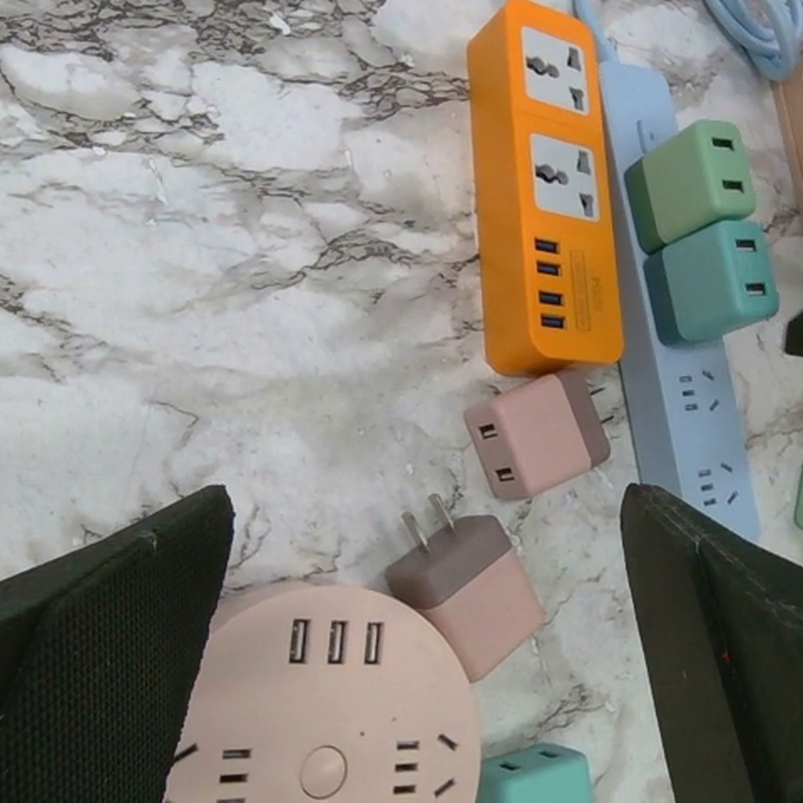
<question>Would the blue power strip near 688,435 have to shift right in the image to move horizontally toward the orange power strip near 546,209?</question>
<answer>no</answer>
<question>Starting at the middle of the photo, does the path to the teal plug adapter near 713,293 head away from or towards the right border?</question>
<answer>towards</answer>
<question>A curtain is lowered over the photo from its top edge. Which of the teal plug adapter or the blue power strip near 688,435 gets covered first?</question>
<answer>the teal plug adapter</answer>
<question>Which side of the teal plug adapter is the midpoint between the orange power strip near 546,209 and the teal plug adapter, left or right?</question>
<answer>left</answer>
